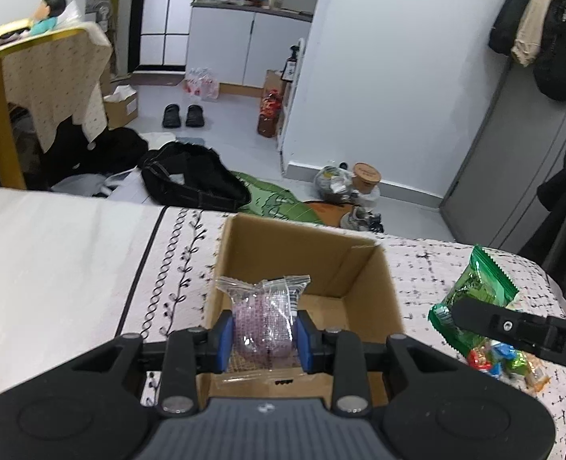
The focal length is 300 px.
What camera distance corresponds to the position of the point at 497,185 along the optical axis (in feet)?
3.71

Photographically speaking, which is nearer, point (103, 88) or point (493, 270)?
point (493, 270)

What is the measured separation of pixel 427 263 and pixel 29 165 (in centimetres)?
140.2

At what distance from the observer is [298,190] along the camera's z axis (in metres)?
1.37

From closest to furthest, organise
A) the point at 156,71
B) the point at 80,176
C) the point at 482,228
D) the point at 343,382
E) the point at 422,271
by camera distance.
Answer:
the point at 343,382 < the point at 422,271 < the point at 80,176 < the point at 482,228 < the point at 156,71

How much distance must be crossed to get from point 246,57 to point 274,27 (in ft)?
1.09

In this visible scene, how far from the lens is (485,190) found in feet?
3.99

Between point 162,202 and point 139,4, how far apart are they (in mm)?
2554

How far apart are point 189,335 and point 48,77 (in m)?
1.04

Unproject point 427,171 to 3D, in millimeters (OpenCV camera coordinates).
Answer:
(774, -320, 1448)

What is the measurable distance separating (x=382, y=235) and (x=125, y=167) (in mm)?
1046

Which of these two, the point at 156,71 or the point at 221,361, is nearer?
the point at 221,361

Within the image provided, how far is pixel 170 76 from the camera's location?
2.44m

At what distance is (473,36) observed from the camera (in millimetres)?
935

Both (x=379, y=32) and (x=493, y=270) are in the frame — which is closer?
(x=493, y=270)

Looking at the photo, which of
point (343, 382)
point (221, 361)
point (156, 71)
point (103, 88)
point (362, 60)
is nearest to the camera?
point (343, 382)

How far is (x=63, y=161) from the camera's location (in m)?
0.95

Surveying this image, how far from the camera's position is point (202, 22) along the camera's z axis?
1.86 m

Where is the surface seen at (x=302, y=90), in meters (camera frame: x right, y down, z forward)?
(0.091, -0.619, 1.223)

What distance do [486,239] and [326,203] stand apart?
0.80 metres

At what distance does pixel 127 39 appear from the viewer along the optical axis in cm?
218.5

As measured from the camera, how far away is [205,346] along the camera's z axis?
9.6cm

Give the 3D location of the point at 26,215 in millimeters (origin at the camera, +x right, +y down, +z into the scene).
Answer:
(-394, -30, 334)
